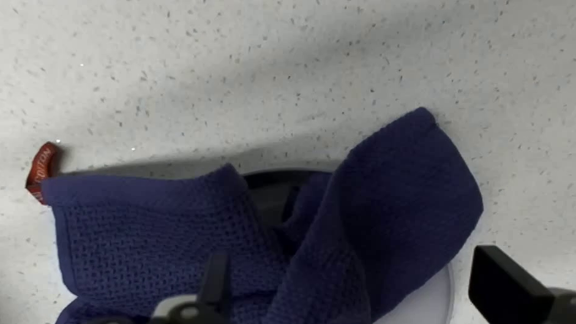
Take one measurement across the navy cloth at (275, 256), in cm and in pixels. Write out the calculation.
True size ~ 25.3 cm
Opposite edges: (74, 294), (478, 218)
Size in pixels = sqrt((478 - 74)**2 + (294 - 218)**2) = 411 px
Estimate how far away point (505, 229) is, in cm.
33.7
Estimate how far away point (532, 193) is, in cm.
32.4
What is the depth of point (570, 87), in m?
0.289
